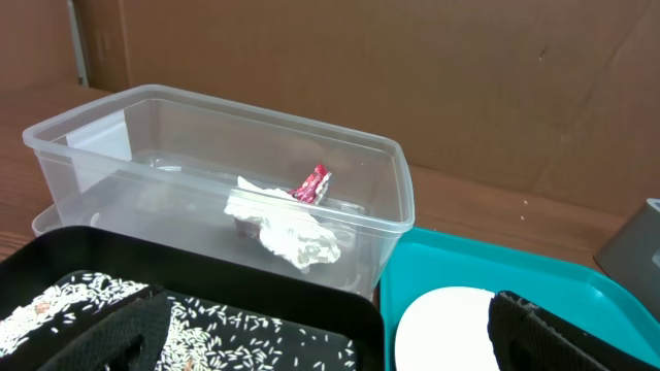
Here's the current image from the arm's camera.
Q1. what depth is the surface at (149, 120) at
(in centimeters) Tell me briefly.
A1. 39.9 centimetres from the camera.

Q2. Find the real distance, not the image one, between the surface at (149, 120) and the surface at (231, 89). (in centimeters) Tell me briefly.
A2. I'd say 24.7 centimetres.

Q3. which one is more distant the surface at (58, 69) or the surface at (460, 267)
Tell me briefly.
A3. The surface at (58, 69), I'd say.

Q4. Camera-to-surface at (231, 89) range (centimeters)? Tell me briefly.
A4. Close to 62.2 centimetres.

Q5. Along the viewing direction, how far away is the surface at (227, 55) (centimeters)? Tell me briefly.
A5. That's 59.2 centimetres.

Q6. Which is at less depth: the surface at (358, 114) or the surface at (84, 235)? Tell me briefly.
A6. The nearer one is the surface at (84, 235).

